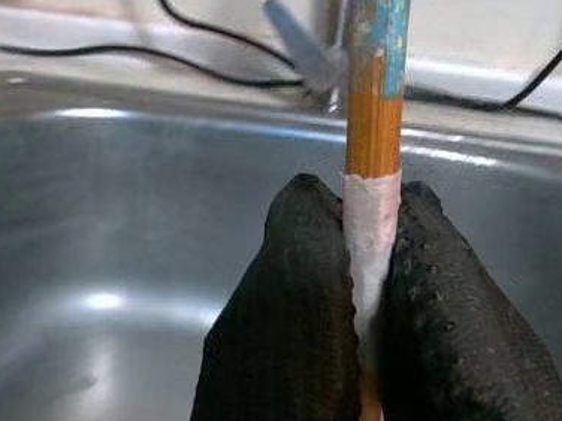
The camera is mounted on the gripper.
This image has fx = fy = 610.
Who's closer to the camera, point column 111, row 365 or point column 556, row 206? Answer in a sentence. Of point column 111, row 365 and point column 556, row 206, the one in front from the camera's view is point column 556, row 206.
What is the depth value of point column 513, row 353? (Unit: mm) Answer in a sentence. Measured from the camera, point column 513, row 353 is 61 millimeters away.
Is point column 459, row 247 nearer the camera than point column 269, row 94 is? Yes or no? Yes.
